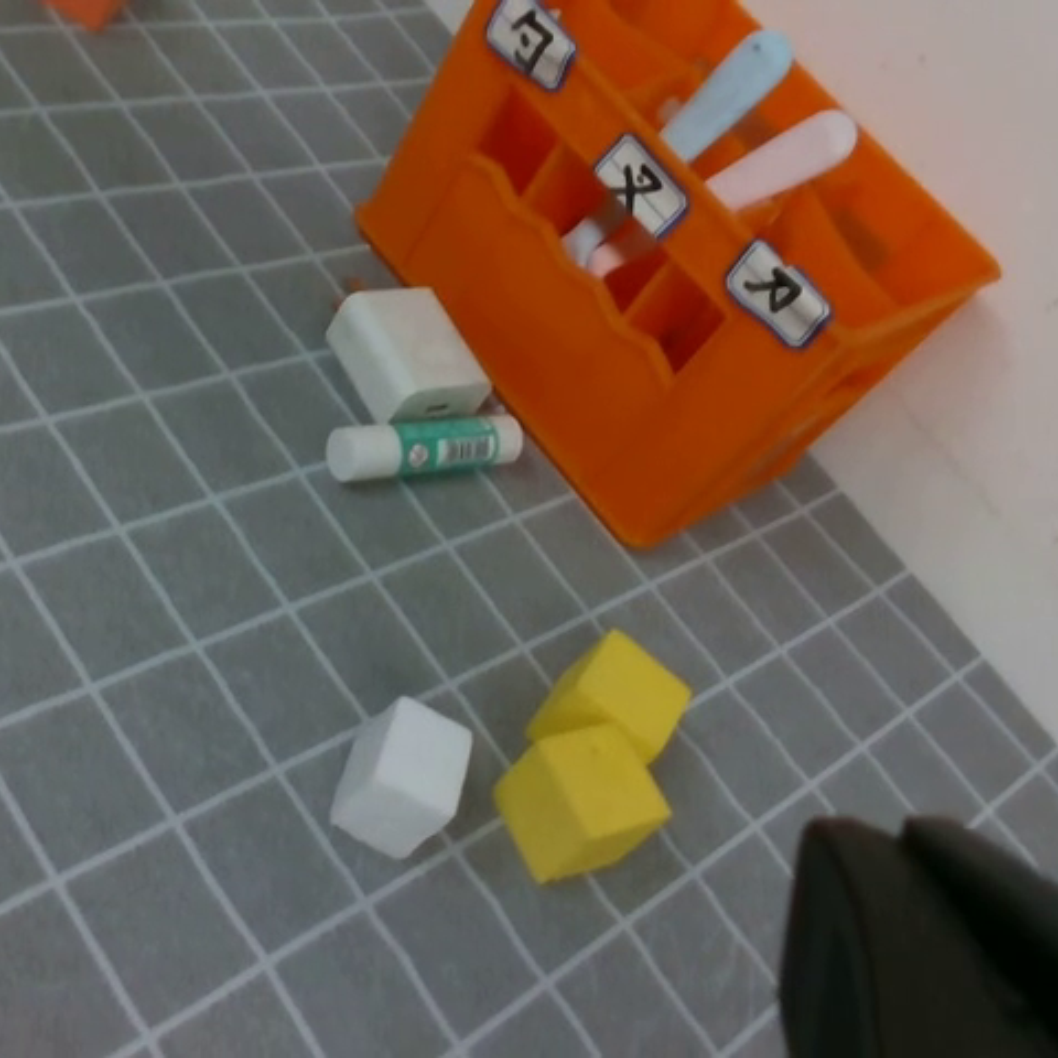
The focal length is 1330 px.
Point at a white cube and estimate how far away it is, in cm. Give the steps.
Location: (404, 772)
Edge pixels: (370, 847), (437, 713)
Apparent size = √((437 - 370)² + (847 - 713)²) = 150 px
Physical size ≈ 4.5 cm
Depth = focal length × physical size / apparent size = 1330 × 4.5 / 150 = 39.9 cm
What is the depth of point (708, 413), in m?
0.488
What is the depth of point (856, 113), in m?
0.574
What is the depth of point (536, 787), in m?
0.417
